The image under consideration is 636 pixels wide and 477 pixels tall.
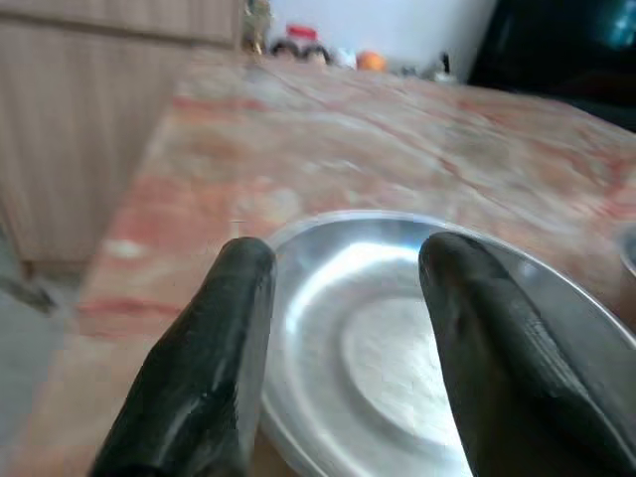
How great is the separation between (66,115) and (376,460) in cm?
103.2

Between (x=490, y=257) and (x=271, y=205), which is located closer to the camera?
(x=490, y=257)

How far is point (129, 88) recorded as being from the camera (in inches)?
35.46

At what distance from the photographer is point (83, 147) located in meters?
0.958

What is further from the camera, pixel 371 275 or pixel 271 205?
pixel 271 205

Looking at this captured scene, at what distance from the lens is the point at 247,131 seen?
16.67 inches

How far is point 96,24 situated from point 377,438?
3.185 feet

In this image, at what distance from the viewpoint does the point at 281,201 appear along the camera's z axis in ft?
1.018

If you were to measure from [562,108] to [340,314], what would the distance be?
916 mm

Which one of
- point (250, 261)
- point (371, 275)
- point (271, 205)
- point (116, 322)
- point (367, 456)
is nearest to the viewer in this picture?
point (250, 261)

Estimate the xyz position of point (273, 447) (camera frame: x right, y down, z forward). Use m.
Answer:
(-0.018, 0.076, 0.147)

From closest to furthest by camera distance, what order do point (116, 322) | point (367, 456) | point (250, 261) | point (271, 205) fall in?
1. point (250, 261)
2. point (367, 456)
3. point (116, 322)
4. point (271, 205)

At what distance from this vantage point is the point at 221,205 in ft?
0.950

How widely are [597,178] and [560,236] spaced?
0.219 meters

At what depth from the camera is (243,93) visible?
1.761 ft

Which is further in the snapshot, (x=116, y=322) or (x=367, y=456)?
(x=116, y=322)

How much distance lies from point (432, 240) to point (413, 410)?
101 mm

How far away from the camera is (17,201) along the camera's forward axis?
101.2 centimetres

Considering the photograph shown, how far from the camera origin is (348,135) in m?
0.470

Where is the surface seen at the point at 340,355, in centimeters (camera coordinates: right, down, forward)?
(0.9, 5.5, 19.1)

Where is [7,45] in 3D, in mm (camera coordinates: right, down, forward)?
(-642, -394, 823)

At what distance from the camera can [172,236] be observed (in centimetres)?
25.0

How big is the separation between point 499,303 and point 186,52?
3.169ft
